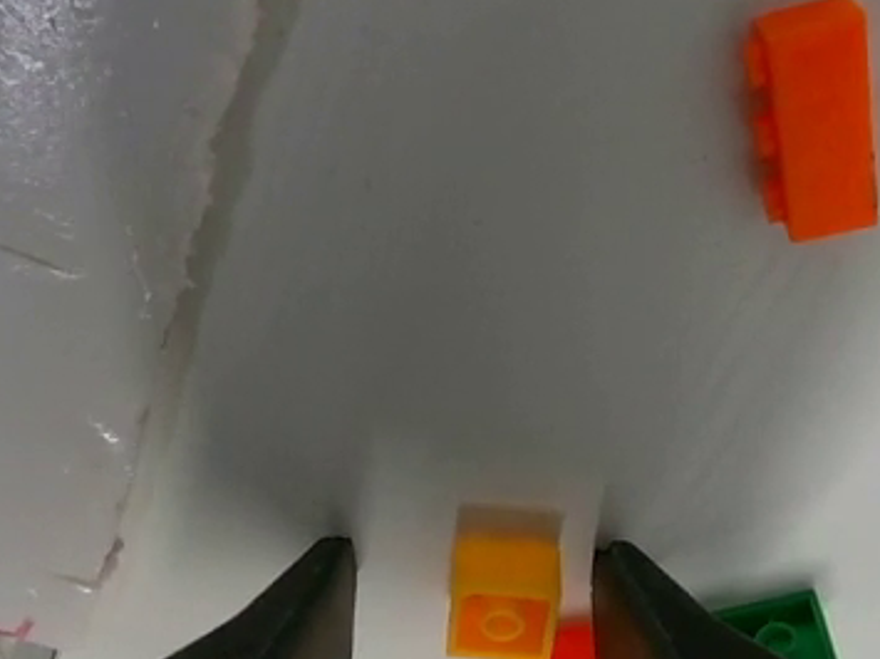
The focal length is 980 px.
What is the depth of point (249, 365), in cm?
12.8
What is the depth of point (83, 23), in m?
0.098
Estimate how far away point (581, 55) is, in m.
0.103
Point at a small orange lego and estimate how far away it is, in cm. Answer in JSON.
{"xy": [506, 578], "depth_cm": 14.2}
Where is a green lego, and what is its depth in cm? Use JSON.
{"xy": [787, 625], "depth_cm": 14.8}
